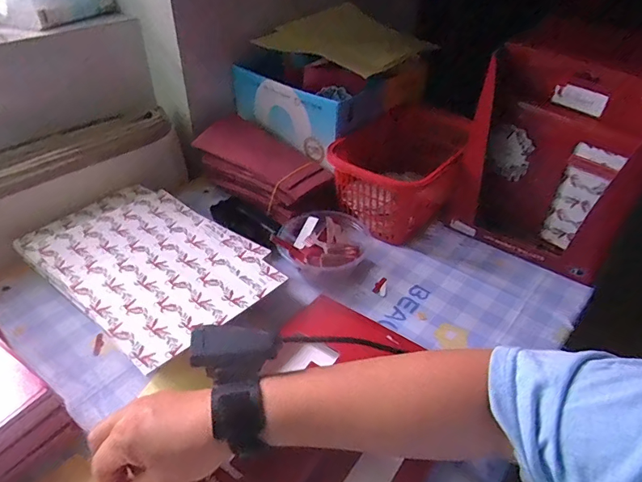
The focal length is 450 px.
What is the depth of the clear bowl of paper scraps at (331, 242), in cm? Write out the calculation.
Edge pixels: (271, 241), (367, 241)
Actual size ≈ 12.2 cm
Size in pixels = 367 − 271 = 96 px
Distance = focal length × actual size ÷ size in pixels = 450 × 12.2 ÷ 96 = 57.2 cm
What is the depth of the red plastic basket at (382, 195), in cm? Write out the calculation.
Edge pixels: (326, 156), (463, 156)
Actual size ≈ 20.4 cm
Size in pixels = 463 − 326 = 137 px
Distance = focal length × actual size ÷ size in pixels = 450 × 20.4 ÷ 137 = 67.0 cm
